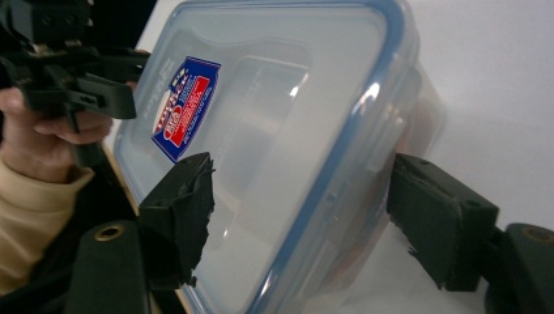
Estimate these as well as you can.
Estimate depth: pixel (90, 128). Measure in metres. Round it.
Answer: 0.25 metres
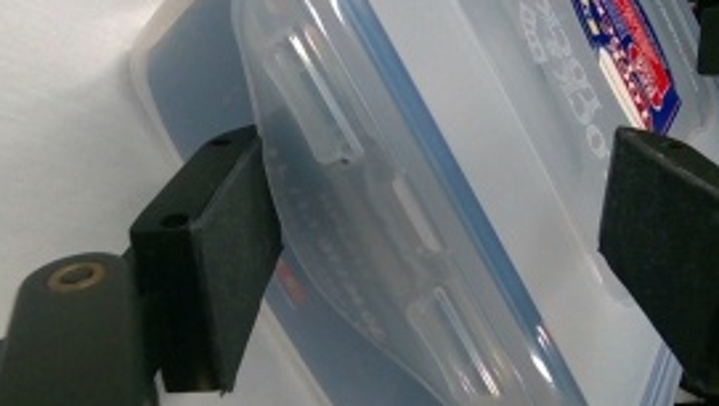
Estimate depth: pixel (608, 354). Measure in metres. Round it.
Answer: 0.09 metres
